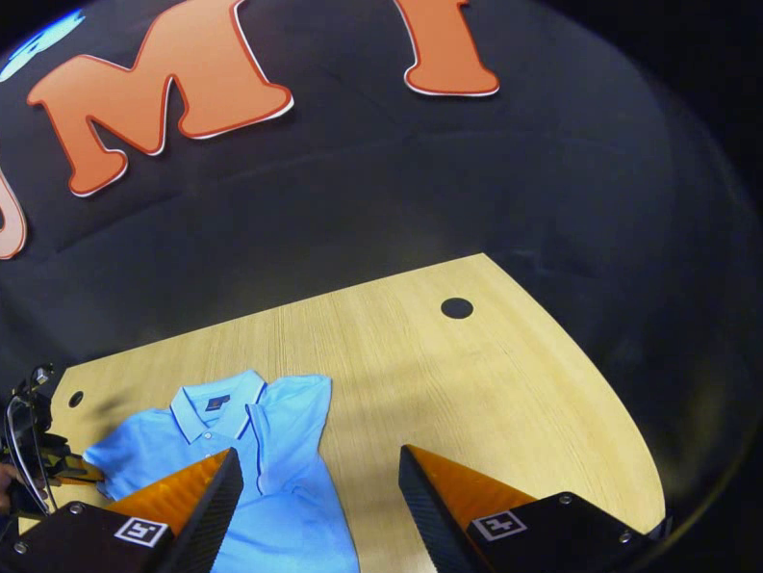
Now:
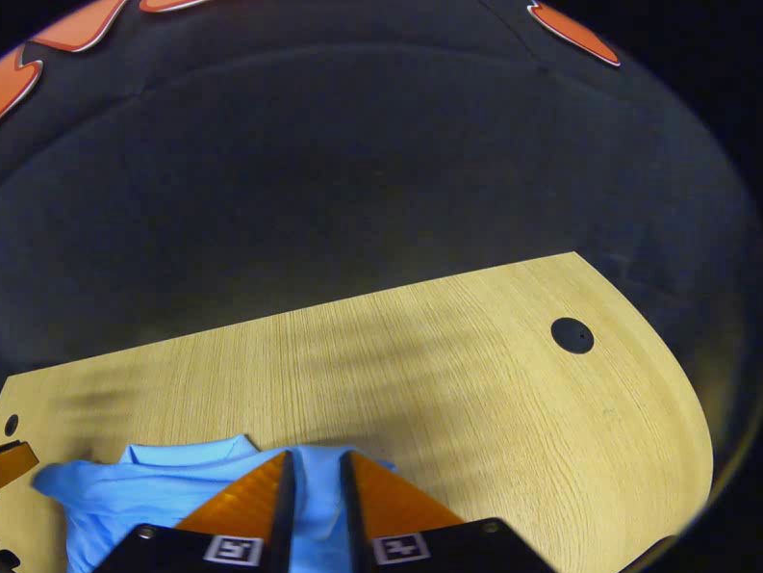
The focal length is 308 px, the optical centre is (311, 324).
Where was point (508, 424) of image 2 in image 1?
[399, 356]
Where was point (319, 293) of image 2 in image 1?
[297, 294]
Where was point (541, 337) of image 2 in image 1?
[432, 310]
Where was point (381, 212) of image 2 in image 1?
[322, 246]
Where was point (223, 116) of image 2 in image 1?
[236, 206]
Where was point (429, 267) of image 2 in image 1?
[362, 275]
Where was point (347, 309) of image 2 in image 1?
[314, 303]
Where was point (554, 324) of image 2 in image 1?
[445, 302]
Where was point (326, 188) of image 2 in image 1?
[290, 237]
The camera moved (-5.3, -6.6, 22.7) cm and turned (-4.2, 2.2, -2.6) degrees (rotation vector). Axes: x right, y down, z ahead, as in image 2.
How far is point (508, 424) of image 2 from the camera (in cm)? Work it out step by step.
In image 1: (399, 356)
Lens distortion: too large to triangulate
Estimated depth ≈ 20.2 cm
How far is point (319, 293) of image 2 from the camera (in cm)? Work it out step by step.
In image 1: (297, 294)
Lens distortion: small
With the camera's turn undone = (297, 294) rotated by (4.2, -2.2, 2.6) degrees = (287, 270)
Parallax in x = 287 − 319 = -32 px
Pixels from centre = 287 − 311 = -24 px
Depth = (focal length × move right − pixels from centre × move ahead) / parallax = (308 × (-5.3) − (-24) × 22.7) / (-32) = (-1632.4 − (-544.8)) / (-32) = -1087.6 / (-32) = 34.0 cm
